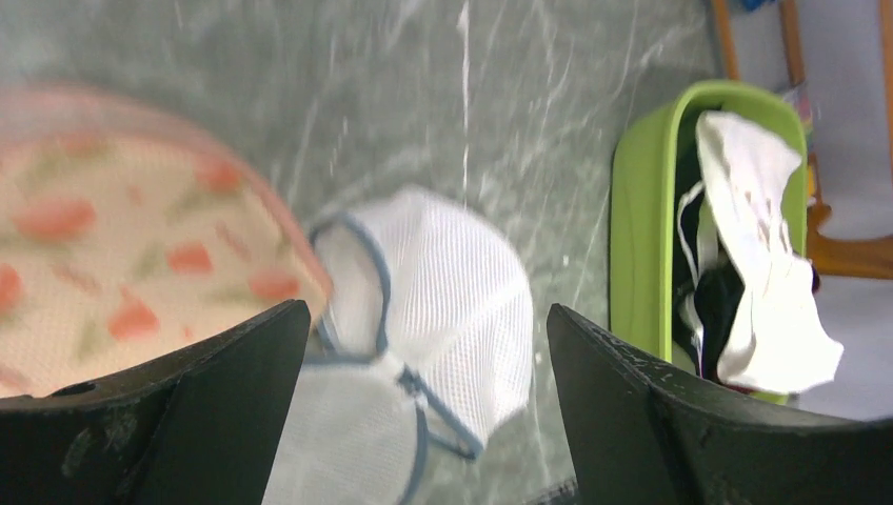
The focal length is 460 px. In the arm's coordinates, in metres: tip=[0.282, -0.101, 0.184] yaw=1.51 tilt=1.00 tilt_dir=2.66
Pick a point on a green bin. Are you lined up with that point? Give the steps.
Green bin: pixel (642, 183)
Going straight down, the gripper lands at: (315, 283)
Gap right in the picture: about 0.298 m
Gap up in the picture: about 0.083 m
Picture right, in the arm's axes = (cos(yaw), sin(yaw)) = (cos(1.51), sin(1.51)) = (0.061, 0.998)
Picture up, in the arm's axes = (-sin(yaw), cos(yaw)) = (-0.998, 0.061)
Move = gap right * picture right + gap up * picture up = 0.298 * (0.061, 0.998) + 0.083 * (-0.998, 0.061) = (-0.065, 0.302) m
Target = tip + move = (0.282, -0.101) + (-0.065, 0.302) = (0.217, 0.201) m
Distance to move = sqrt((-0.065)^2 + 0.302^2) = 0.309 m
Lined up (within 0.02 m)? 0.309 >= 0.02, so no
